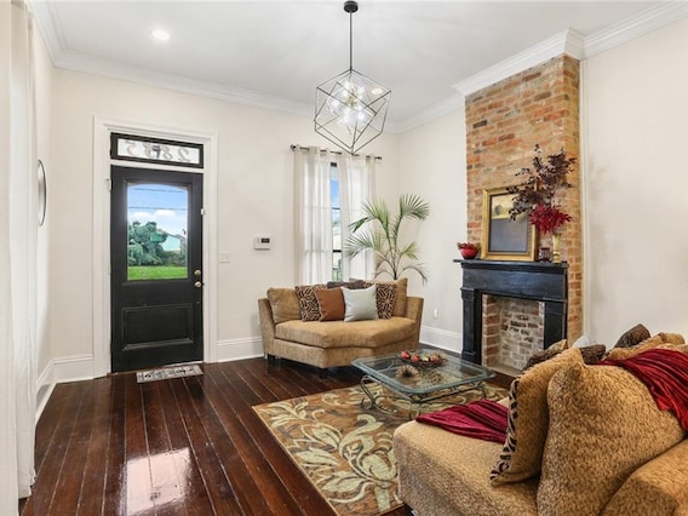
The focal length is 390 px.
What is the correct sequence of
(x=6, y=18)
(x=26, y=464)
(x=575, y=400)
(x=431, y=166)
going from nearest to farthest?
(x=575, y=400)
(x=6, y=18)
(x=26, y=464)
(x=431, y=166)

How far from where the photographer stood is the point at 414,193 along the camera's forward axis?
551 cm

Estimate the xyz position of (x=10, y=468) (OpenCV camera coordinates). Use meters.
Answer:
(-1.38, 0.87, 1.60)

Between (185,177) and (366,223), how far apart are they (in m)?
2.40

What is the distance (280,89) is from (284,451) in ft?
12.5

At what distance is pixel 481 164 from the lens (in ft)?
14.2

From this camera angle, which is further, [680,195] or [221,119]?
[221,119]

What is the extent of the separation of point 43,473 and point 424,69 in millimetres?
4519

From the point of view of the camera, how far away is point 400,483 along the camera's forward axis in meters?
1.74

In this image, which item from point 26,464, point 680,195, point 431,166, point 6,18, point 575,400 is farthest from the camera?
point 431,166

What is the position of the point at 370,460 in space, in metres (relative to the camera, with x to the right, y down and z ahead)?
(0.16, 1.22, 2.31)

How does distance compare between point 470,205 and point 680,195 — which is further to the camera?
point 470,205

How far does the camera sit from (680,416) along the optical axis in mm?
1175

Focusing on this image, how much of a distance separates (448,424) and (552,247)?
2500mm

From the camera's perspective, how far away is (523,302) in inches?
162

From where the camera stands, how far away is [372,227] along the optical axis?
18.0ft

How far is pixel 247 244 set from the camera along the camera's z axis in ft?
15.2

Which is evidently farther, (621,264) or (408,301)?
(408,301)

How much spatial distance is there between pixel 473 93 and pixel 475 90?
55mm

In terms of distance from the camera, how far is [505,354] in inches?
170

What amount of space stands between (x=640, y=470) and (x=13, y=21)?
3248 mm

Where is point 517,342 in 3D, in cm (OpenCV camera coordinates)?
(189, 92, 418)

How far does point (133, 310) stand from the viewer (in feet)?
13.3
